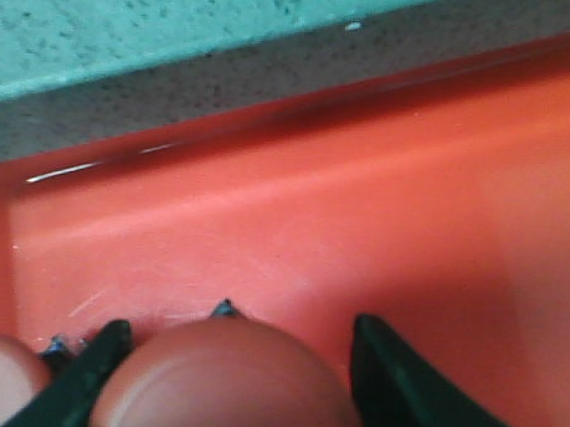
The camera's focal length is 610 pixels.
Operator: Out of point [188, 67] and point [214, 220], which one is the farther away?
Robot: point [214, 220]
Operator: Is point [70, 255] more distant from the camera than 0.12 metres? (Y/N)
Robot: Y
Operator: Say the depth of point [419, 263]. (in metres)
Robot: 0.234
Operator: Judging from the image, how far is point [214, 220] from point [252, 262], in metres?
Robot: 0.023
